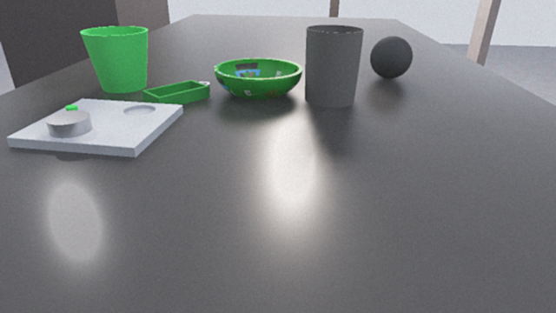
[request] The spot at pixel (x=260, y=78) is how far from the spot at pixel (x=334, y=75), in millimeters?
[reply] 92 mm.
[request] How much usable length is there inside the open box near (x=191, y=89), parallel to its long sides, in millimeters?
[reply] 70 mm.
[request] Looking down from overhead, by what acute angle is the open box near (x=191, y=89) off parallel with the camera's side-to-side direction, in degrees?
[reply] 46°.
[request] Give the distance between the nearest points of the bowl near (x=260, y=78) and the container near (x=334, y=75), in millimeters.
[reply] 6 mm.
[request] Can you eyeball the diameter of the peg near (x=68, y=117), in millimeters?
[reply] 40 mm.
